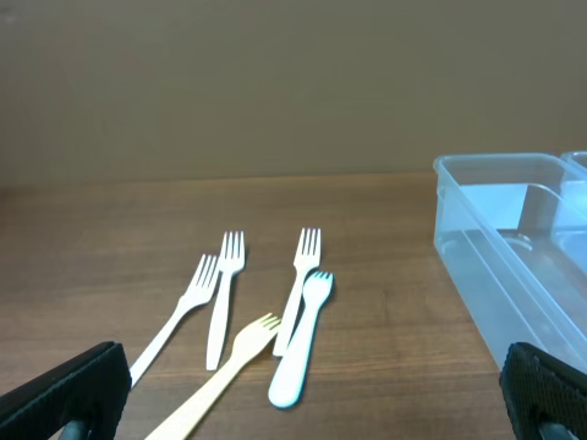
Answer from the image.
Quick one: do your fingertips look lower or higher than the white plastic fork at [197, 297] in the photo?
lower
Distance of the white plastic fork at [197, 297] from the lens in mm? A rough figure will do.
377 millimeters
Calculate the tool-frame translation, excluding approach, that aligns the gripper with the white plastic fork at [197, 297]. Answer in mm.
left by 116 millimeters and down by 159 millimeters
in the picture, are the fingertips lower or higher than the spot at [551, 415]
higher
